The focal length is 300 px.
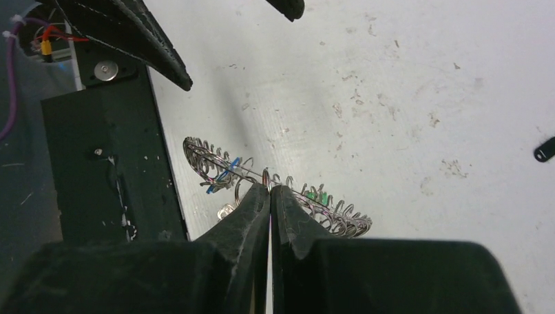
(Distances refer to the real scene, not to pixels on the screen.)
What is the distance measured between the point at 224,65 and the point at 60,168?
24.0 centimetres

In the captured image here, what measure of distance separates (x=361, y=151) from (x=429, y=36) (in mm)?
212

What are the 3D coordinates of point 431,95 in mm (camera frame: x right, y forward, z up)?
(215, 416, 86)

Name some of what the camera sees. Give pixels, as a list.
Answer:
- green-headed key (315, 194)

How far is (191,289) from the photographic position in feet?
0.120

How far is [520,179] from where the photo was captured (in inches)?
15.62

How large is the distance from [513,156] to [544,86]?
12.6 centimetres

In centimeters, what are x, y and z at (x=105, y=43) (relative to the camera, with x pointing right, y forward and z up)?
(-9.9, 16.9, 6.6)

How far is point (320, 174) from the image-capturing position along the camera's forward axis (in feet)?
1.244

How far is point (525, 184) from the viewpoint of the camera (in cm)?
39.6

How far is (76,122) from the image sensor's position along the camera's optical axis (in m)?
0.370

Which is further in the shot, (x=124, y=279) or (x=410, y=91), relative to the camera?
(x=410, y=91)

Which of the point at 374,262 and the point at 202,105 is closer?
the point at 374,262

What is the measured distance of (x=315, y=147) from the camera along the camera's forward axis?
0.387 m

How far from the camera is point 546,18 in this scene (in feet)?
1.500

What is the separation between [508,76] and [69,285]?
55.3 centimetres

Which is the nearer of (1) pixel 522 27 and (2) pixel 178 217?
(2) pixel 178 217

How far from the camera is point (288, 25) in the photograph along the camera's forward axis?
42.4 centimetres
